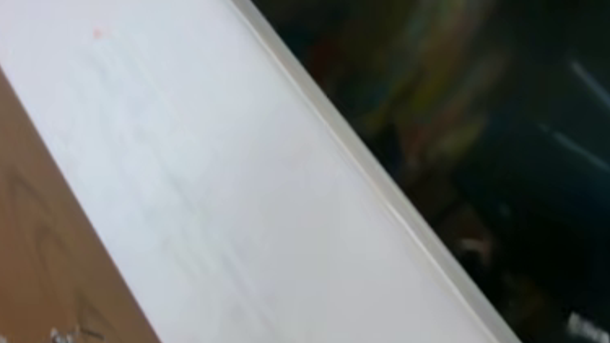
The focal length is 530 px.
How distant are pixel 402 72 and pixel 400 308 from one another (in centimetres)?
181.4

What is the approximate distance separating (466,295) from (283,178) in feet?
0.890

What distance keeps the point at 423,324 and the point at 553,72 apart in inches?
73.02

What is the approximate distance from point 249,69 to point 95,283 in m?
0.349

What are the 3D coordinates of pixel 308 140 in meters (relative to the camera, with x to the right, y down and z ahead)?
(0.005, -0.040, 0.694)

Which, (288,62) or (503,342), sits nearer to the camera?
(503,342)

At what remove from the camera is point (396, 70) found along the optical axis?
232.0 centimetres

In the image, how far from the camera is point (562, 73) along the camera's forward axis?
6.997 ft

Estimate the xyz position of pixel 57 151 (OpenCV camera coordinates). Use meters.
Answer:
(-0.374, -0.029, 0.814)

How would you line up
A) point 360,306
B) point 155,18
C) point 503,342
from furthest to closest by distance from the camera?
point 155,18
point 360,306
point 503,342

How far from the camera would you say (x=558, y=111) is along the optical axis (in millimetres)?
2125

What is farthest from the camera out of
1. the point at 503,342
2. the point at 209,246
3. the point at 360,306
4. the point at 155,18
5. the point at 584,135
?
the point at 584,135

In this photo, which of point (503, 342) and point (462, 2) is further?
point (462, 2)

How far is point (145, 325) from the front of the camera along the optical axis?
2.305 ft

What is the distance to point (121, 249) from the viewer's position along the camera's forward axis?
2.478 feet

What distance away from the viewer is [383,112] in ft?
7.606

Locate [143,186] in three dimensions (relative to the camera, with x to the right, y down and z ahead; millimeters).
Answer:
(-228, 22, 759)

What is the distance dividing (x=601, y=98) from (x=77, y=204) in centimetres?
202.8

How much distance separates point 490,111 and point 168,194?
1.759 meters

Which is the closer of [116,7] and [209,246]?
[209,246]

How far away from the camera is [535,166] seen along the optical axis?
212.8 cm

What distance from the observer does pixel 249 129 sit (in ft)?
2.369

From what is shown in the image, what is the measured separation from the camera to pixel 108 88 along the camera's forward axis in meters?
0.802
